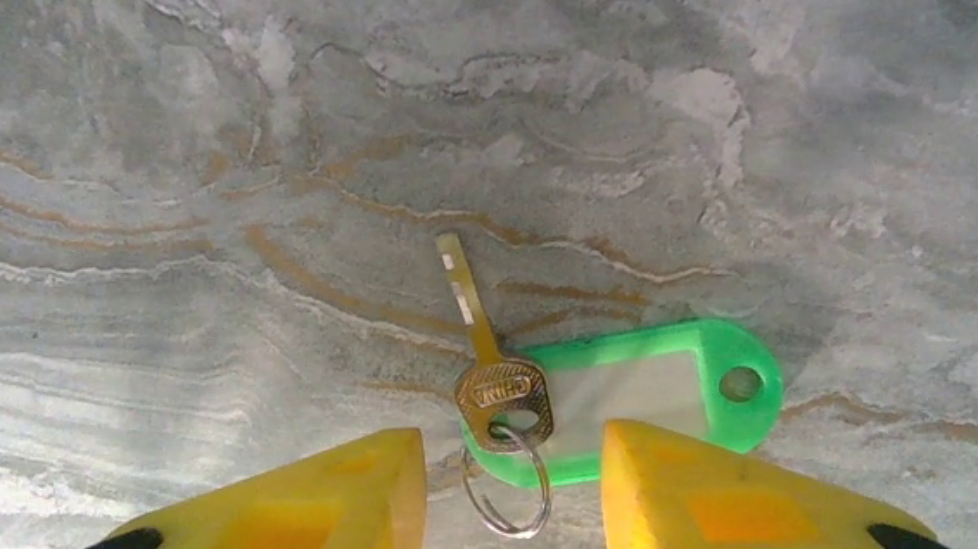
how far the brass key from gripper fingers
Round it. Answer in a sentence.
The gap is 1 centimeter.
